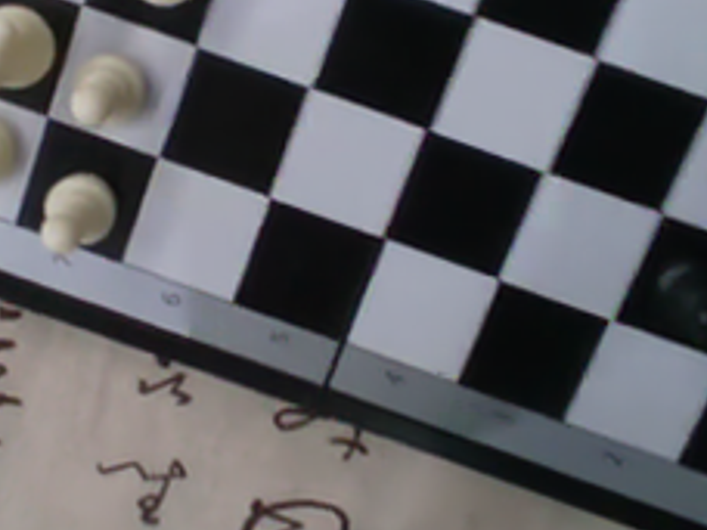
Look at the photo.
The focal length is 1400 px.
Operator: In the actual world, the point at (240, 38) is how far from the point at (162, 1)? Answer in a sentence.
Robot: The direct distance between the point at (240, 38) and the point at (162, 1) works out to 0.7in.
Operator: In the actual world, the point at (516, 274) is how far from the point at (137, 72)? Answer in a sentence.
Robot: The direct distance between the point at (516, 274) and the point at (137, 72) works out to 3.2in.
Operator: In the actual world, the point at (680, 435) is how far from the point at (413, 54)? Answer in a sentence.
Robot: The direct distance between the point at (680, 435) and the point at (413, 54) works out to 3.6in.
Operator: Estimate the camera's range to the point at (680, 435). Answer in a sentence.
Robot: The distance from the camera to the point at (680, 435) is 10.9in.
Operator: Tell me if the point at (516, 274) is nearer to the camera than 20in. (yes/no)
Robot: Yes
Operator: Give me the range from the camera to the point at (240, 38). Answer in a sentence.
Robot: Relative to the camera, the point at (240, 38) sits at a depth of 10.1in.
